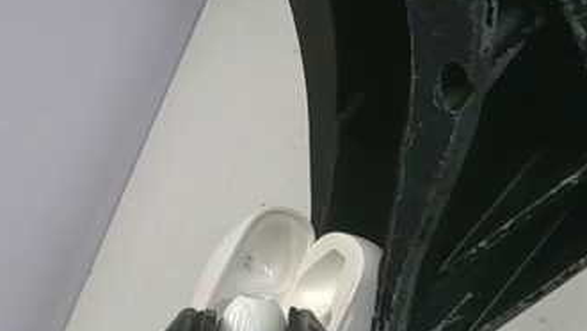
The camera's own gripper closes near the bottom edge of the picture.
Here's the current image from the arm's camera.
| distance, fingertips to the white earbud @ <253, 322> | 0.005 m. |
